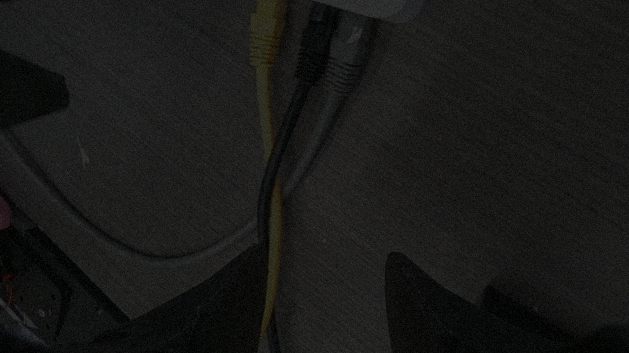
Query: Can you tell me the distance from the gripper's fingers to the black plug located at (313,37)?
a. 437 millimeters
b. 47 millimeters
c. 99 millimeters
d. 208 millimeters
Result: c. 99 millimeters
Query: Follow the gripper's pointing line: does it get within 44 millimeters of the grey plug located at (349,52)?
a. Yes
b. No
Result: a. Yes
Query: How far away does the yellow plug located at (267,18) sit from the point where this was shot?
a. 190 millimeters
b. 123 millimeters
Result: a. 190 millimeters
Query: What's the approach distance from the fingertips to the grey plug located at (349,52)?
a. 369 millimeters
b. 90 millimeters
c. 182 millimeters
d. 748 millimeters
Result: b. 90 millimeters
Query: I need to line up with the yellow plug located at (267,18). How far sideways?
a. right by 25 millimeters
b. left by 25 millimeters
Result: b. left by 25 millimeters
